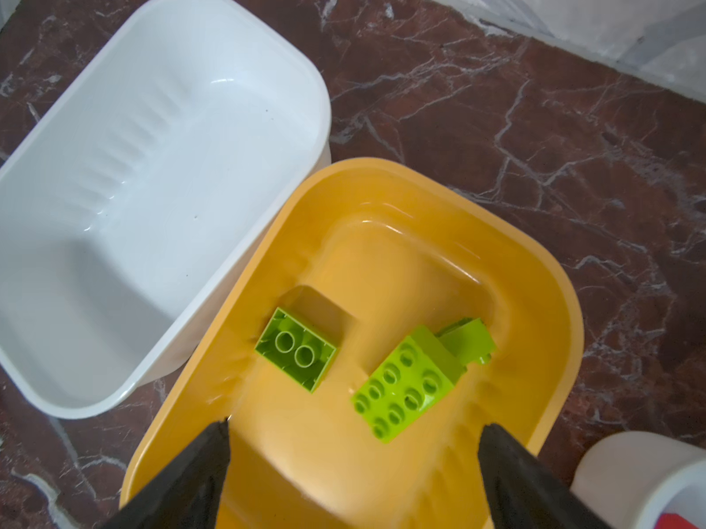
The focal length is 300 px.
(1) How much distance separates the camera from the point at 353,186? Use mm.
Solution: 181
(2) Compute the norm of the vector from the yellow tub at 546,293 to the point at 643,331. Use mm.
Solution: 104
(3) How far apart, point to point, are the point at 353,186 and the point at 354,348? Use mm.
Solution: 104
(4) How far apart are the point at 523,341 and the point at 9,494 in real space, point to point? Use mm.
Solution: 396
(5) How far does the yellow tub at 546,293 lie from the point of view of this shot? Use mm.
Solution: 153
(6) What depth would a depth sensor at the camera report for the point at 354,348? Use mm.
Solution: 210
